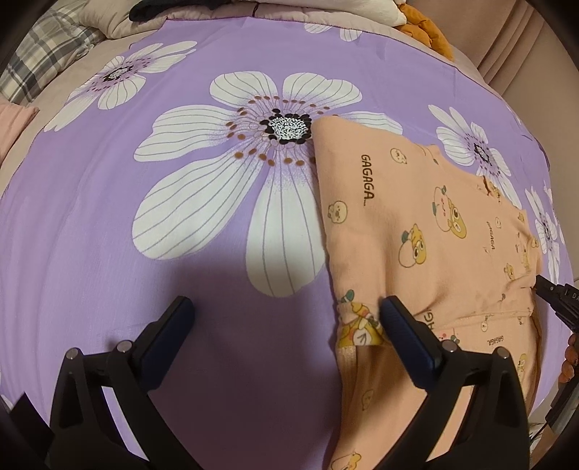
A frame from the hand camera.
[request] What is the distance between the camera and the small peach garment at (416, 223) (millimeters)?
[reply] 121
